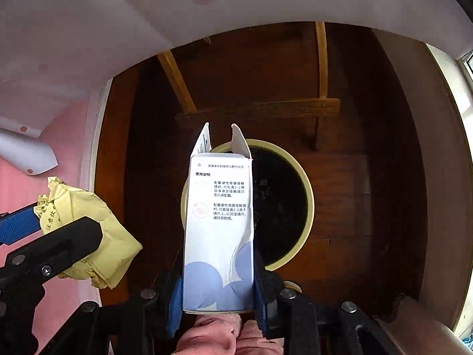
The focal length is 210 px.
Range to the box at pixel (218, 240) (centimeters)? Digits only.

9.4

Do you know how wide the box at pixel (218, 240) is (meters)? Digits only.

0.032

